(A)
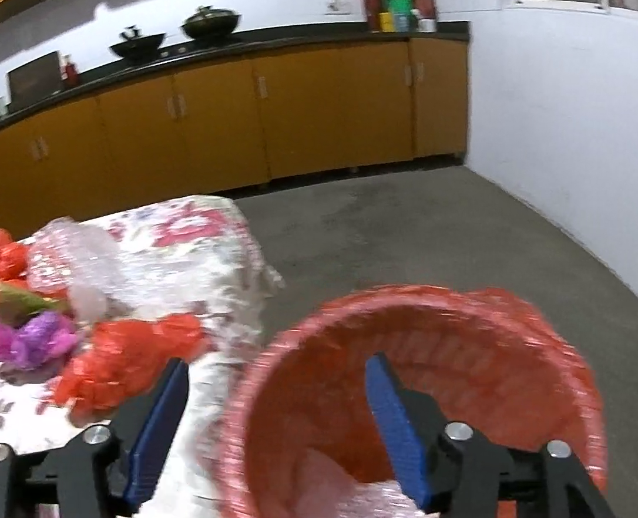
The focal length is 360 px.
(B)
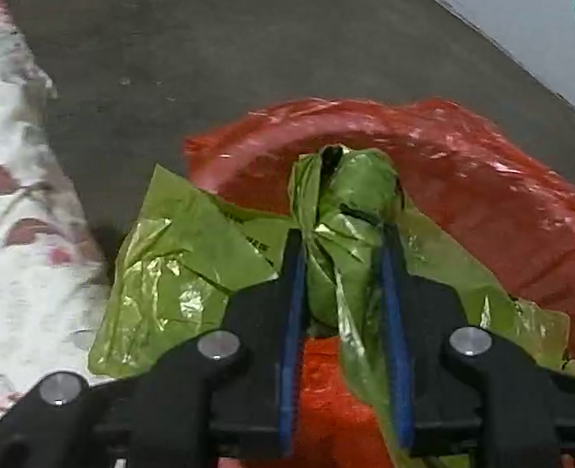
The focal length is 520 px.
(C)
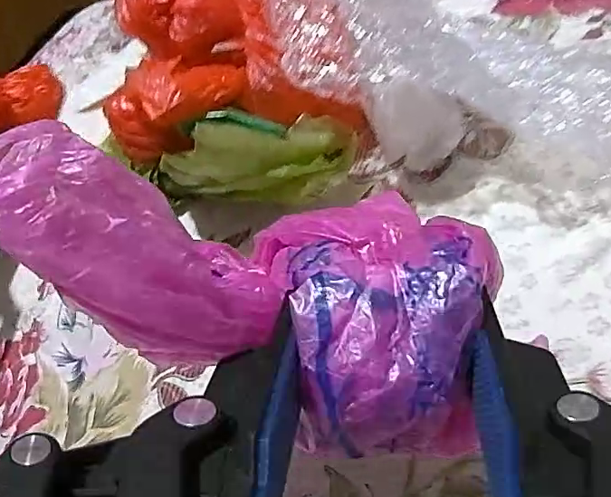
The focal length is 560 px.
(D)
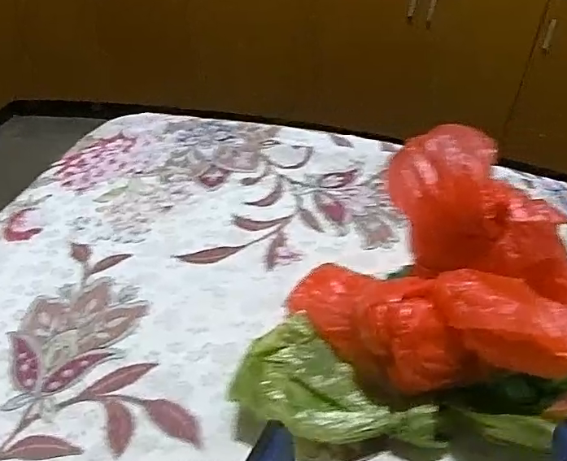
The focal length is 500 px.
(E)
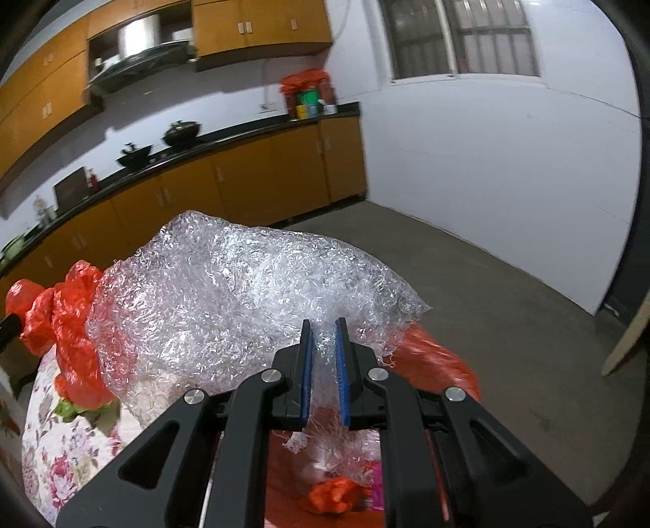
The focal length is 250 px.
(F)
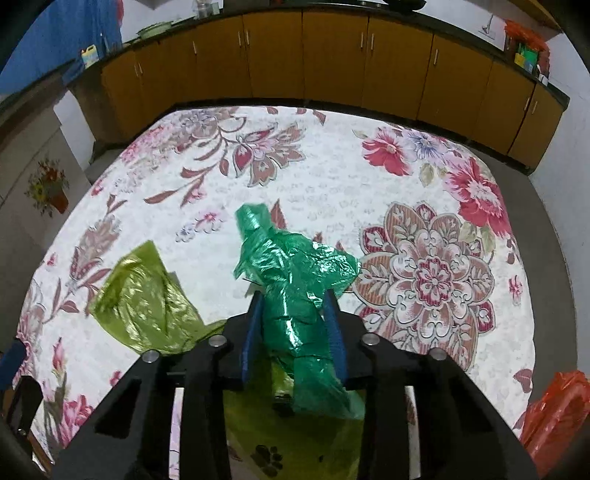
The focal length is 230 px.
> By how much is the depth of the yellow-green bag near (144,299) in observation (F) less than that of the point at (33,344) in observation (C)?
14.2 cm.
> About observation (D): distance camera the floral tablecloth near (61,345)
22.8 cm.
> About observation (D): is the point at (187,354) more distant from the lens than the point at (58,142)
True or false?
False.
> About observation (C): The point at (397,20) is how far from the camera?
22.1 cm.
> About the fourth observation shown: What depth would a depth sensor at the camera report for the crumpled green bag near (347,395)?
20.2 cm.
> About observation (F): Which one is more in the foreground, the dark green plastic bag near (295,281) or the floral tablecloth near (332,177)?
The dark green plastic bag.
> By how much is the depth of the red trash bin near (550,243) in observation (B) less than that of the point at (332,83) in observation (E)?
149.5 cm.
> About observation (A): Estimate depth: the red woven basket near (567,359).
23.7 cm.
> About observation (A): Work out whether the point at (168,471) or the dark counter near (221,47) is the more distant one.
The dark counter near (221,47).
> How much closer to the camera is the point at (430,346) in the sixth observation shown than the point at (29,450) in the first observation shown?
7.5 cm.
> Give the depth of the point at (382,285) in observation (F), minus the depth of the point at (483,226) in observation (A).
-129.6 cm.
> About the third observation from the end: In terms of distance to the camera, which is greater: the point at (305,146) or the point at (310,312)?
The point at (305,146).
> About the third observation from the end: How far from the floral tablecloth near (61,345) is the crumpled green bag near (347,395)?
14.3 cm.
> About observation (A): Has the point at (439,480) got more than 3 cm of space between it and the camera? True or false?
True.
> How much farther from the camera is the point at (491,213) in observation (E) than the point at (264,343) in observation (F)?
100.5 cm.
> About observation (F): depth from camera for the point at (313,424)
8.8 cm.
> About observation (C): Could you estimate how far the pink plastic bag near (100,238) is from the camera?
9.2 cm.
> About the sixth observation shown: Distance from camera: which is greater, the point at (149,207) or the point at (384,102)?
The point at (384,102).
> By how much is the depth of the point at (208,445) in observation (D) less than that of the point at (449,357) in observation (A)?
14.1 cm.
